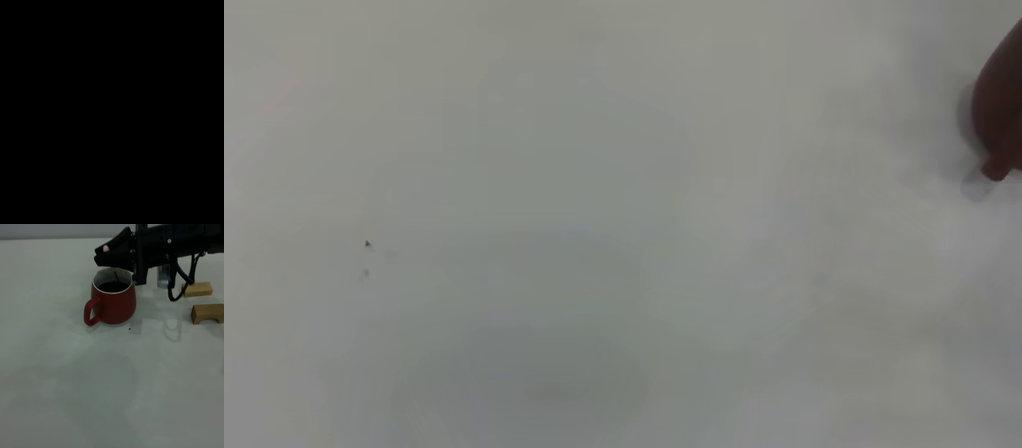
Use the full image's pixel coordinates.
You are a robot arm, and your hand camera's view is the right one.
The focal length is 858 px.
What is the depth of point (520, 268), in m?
0.535
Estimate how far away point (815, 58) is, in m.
0.593
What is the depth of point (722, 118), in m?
0.575
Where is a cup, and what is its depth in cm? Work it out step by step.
Location: (1006, 99)
Opposite edges: (999, 46), (999, 180)
Apparent size = 180 - 46 = 134 px
Actual size: about 8.1 cm
Depth = focal length * actual size / apparent size = 858 * 8.1 / 134 = 51.9 cm
